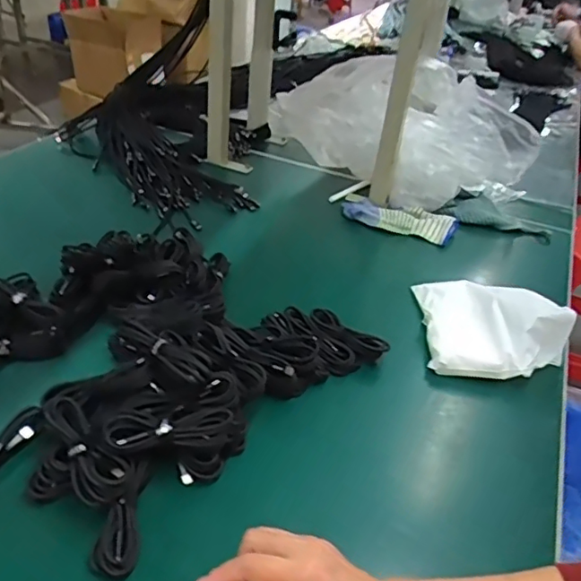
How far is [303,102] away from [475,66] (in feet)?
3.101

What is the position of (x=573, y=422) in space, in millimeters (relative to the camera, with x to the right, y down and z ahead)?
(729, 341, 1461)

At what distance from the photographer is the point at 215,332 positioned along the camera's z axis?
606 millimetres

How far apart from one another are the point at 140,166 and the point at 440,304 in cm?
59.6

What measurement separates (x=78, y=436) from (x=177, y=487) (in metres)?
0.101

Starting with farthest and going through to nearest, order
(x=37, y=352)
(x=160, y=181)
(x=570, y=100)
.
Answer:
(x=570, y=100)
(x=160, y=181)
(x=37, y=352)

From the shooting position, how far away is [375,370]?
698 millimetres

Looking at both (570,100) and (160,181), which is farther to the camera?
(570,100)

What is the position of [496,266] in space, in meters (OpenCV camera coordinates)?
(0.372, -0.043, 1.025)

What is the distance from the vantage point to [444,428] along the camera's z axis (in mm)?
624

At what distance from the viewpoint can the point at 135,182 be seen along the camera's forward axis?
994 mm

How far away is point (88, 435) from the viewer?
0.500 m

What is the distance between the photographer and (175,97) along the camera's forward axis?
1227 mm

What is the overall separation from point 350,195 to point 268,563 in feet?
2.576

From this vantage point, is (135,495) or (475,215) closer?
(135,495)

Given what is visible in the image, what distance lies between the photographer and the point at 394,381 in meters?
0.690

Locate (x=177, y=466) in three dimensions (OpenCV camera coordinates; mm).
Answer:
(-106, 164, 528)

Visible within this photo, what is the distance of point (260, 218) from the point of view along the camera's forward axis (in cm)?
99.3

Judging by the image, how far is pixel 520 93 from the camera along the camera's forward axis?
1637mm

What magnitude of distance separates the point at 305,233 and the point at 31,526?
0.653 metres

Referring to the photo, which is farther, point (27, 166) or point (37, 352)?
point (27, 166)

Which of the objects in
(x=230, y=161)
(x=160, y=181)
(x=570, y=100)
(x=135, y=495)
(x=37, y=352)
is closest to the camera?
(x=135, y=495)

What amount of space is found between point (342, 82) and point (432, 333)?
51.0cm
